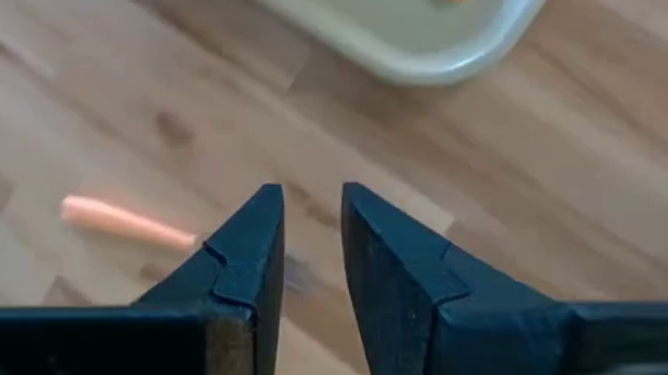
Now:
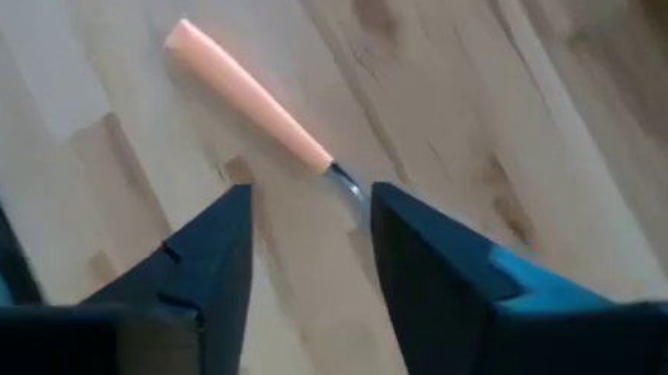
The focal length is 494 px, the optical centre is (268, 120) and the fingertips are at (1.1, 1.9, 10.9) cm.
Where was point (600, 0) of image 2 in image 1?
[294, 55]
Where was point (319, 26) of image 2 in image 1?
[147, 157]
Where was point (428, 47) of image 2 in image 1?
[216, 134]
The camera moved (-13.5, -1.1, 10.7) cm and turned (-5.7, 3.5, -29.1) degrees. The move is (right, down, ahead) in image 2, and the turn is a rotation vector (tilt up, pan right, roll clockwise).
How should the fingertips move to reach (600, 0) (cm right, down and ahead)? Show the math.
Same point in image 1: (294, 55)
Lens distortion: small
Without the rotation = (294, 55) rotated by (5.7, -3.5, 29.1) degrees = (306, 20)
Parallax in x = 306 - 600 = -294 px
Pixels from centre = 306 - 268 = 38 px
Depth = (focal length × move right - pixels from centre × move ahead) / parallax = (494 × (-13.5) - 38 × 10.7) / (-294) = (-6669 - 406.6) / (-294) = -7075.6 / (-294) = 24.1 cm
Right of the camera ≈ 16.4 cm
Down from the camera ≈ -5.9 cm
From the fingertips = (right, down, depth) - fingertips = (16.4, -5.9, 24.1) - (1.1, 1.9, 10.9) = (15.3, -7.8, 13.2) cm
Between the fingers? no
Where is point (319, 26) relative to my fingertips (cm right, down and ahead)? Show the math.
Same point in image 1: (147, 157)
Lens distortion: small
Without the rotation = (147, 157) rotated by (5.7, -3.5, 29.1) degrees = (125, 38)
Parallax in x = 125 - 319 = -194 px
Pixels from centre = 125 - 268 = -143 px
Depth = (focal length × move right - pixels from centre × move ahead) / parallax = (494 × (-13.5) - (-143) × 10.7) / (-194) = (-6669 - (-1530.1)) / (-194) = -5138.9 / (-194) = 26.5 cm
Right of the camera = (x - centre x) × depth / focal length = (319 - 268) × 26.5 / 494 = 2.7 cm
Down from the camera = (y - centre y) × depth / focal length = (26 - 120) × 26.5 / 494 = -5.0 cm
From the fingertips = (right, down, depth) - fingertips = (2.7, -5.0, 26.5) - (1.1, 1.9, 10.9) = (1.6, -6.9, 15.6) cm
Between the fingers? no
